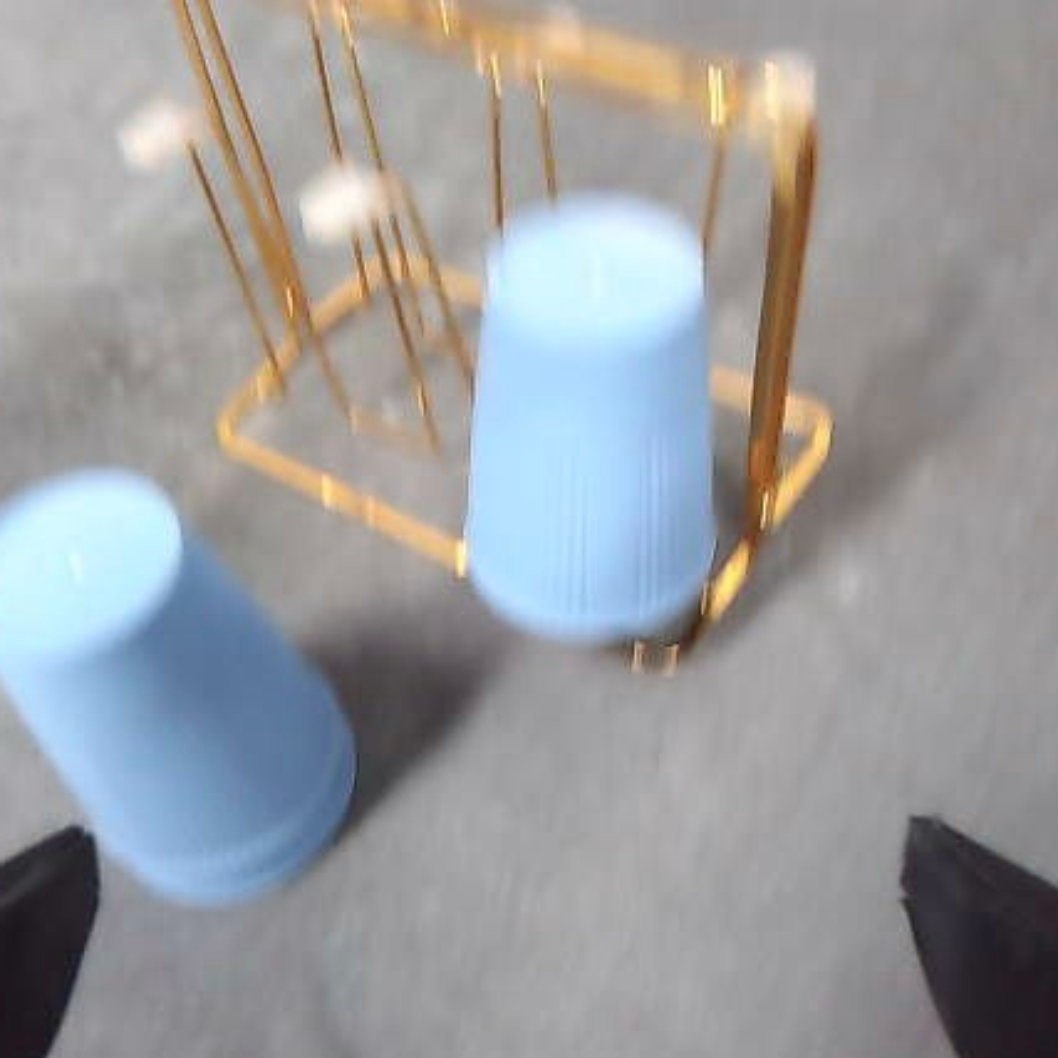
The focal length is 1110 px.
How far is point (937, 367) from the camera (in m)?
0.438
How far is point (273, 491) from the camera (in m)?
0.452
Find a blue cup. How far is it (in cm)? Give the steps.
Position in the image: (196, 737)
Opposite edges: (47, 753), (263, 617)
Size in the image = √((263 − 47)² + (753 − 617)²) = 255 px
True size ≈ 6.7 cm
Depth = focal length × true size / size in the image = 1110 × 6.7 / 255 = 29.2 cm
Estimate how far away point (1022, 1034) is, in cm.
9.9
